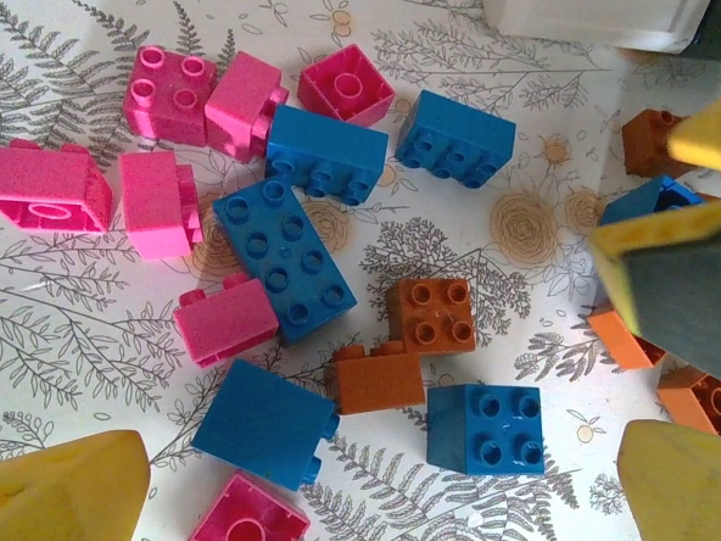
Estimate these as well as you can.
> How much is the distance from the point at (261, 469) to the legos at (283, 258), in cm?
7.8
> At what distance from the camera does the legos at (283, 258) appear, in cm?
19.0
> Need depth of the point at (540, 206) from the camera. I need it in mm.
249
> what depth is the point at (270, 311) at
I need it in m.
0.171
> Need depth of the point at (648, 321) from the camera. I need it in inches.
6.1
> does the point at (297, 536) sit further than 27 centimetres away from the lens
No.
